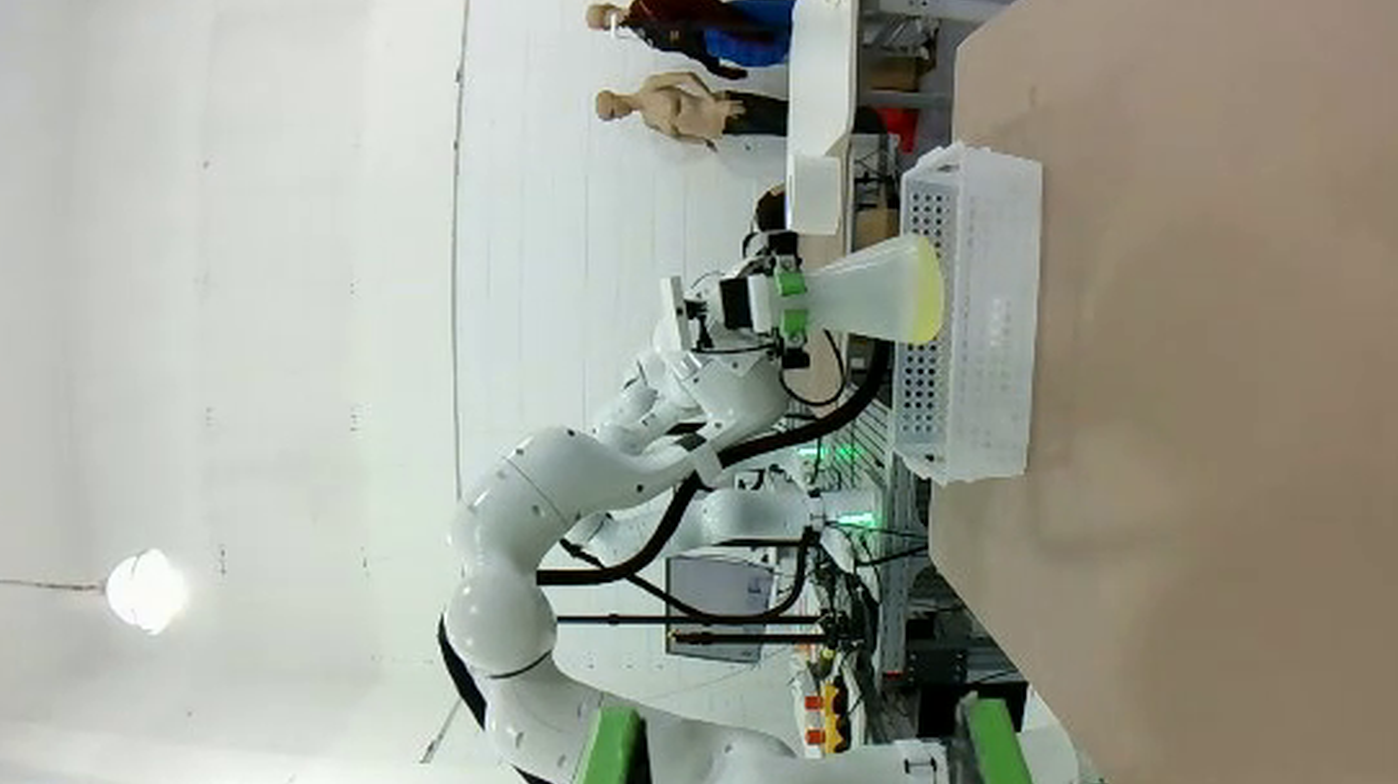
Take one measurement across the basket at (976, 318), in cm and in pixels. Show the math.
Real size ≈ 28.1 cm
Opposite edges: (960, 482), (974, 147)
Size in pixels = sqrt((974 - 960)^2 + (482 - 147)^2) = 335 px
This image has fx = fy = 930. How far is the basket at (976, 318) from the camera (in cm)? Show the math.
Distance from the camera = focal length * real size / size in pixels = 930 * 28.1 / 335 = 78.0 cm
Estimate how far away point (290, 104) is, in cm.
350.6
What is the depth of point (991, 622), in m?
0.855
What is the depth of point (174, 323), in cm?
361.1
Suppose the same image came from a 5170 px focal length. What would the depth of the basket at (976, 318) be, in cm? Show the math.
Distance from the camera = focal length * real size / size in pixels = 5170 * 28.1 / 335 = 433.7 cm
